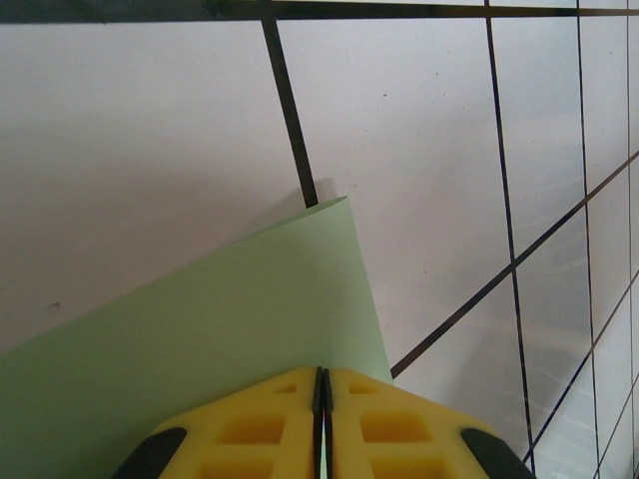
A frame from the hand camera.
i need the depth for the spot at pixel (58, 228)
I need it in millimetres. Format: JSON
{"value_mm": 61}
Measure the straight-line distance from the spot at pixel (267, 259) to the paper at (220, 309). I need it in millimetres. Format: JSON
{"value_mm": 14}
I'm wondering how far the spot at pixel (384, 282) is from the spot at pixel (249, 71). I need it in millimetres. Format: JSON
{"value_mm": 66}
Report the depth value at the spot at pixel (386, 40). I need it in millimetres. Format: JSON
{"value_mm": 107}
nearer the camera? the spot at pixel (384, 282) or the paper at (220, 309)
Format: JSON
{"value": "paper at (220, 309)"}
